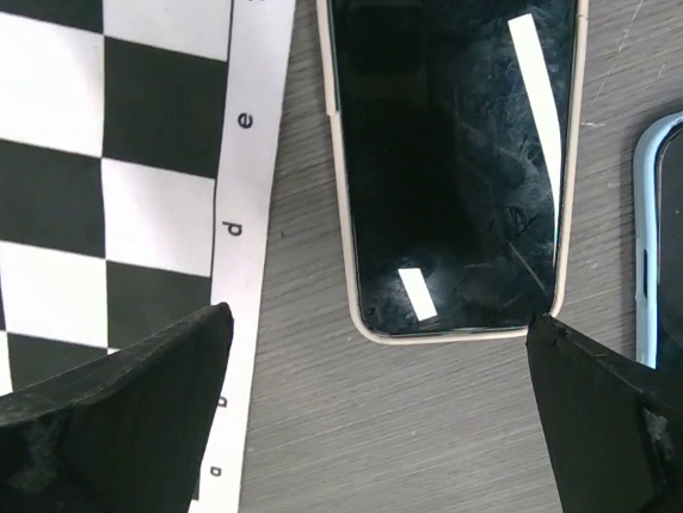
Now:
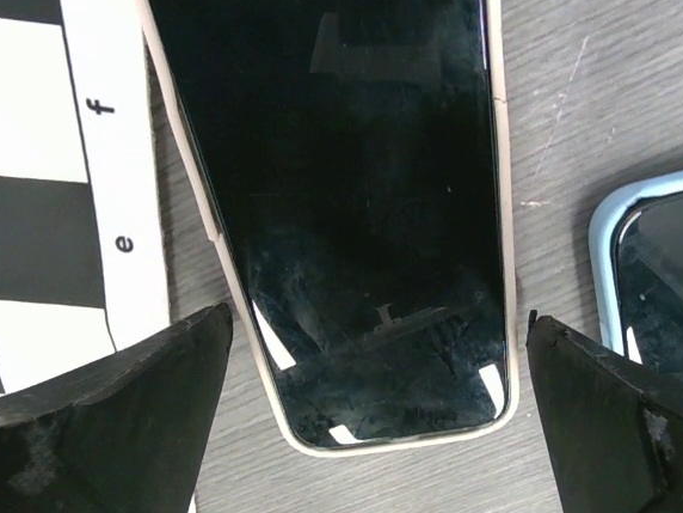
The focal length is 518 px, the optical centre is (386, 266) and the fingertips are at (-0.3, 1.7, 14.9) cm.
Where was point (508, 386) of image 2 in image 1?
[555, 288]
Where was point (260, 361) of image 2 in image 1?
[348, 245]
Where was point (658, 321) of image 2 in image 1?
out of view
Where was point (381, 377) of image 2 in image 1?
[448, 266]
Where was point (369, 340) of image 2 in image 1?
[444, 227]
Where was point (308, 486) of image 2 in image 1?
[356, 386]
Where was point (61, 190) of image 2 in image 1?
[203, 66]
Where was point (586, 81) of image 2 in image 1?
[646, 21]
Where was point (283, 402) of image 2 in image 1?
[359, 286]
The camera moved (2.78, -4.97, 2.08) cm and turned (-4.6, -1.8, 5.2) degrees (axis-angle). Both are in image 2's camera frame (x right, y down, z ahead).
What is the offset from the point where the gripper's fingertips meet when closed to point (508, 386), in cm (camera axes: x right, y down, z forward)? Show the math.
Match in image 1: (555, 288)
Lens distortion: small
With the camera's turn undone = (555, 288) rotated by (4.6, 1.8, -5.2) degrees = (573, 230)
Shift in y = 230 − 386 = -156 px
Pixels from centre = 230 − 266 = -36 px
Depth = (focal length × move down − pixels from centre × move ahead) / shift = (518 × (-4.97) − (-36) × 2.08) / (-156) = (-2574.46 − (-74.88)) / (-156) = -2499.58 / (-156) = 16.0 cm
Right of the camera = (x − centre x) × depth / focal length = (508 − 386) × 16.0 / 518 = 3.8 cm
Down from the camera = (y − centre y) × depth / focal length = (386 − 266) × 16.0 / 518 = 3.7 cm
From the fingertips = (right, down, depth) − fingertips = (3.8, 3.7, 16.0) − (-0.3, 1.7, 14.9) = (4.1, 2.0, 1.1) cm
Between the fingers? no
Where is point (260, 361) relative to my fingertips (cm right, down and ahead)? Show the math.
Match in image 1: (348, 245)
Lens distortion: small
With the camera's turn undone = (348, 245) rotated by (4.6, 1.8, -5.2) degrees = (360, 206)
Shift in y = 206 − 361 = -155 px
Pixels from centre = 206 − 266 = -60 px
Depth = (focal length × move down − pixels from centre × move ahead) / shift = (518 × (-4.97) − (-60) × 2.08) / (-155) = (-2574.46 − (-124.8)) / (-155) = -2449.66 / (-155) = 15.8 cm
Right of the camera = (x − centre x) × depth / focal length = (260 − 386) × 15.8 / 518 = -3.8 cm
Down from the camera = (y − centre y) × depth / focal length = (361 − 266) × 15.8 / 518 = 2.9 cm
From the fingertips = (right, down, depth) − fingertips = (-3.8, 2.9, 15.8) − (-0.3, 1.7, 14.9) = (-3.5, 1.2, 0.9) cm
Between the fingers? maybe
